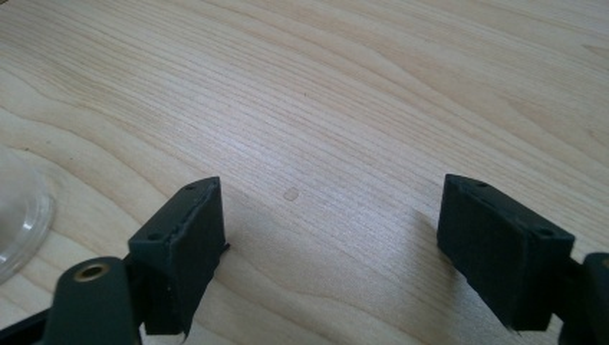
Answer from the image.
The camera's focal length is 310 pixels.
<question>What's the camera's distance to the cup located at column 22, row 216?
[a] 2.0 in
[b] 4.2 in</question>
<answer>b</answer>
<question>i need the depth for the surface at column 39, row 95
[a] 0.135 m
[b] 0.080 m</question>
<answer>a</answer>
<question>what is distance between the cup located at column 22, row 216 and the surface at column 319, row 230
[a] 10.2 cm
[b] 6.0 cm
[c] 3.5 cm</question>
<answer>a</answer>
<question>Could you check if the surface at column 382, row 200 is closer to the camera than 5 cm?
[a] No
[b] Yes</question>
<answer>a</answer>
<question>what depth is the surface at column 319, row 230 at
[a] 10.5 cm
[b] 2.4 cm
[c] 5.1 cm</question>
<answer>a</answer>
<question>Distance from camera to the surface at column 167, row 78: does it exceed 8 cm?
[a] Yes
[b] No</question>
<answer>a</answer>
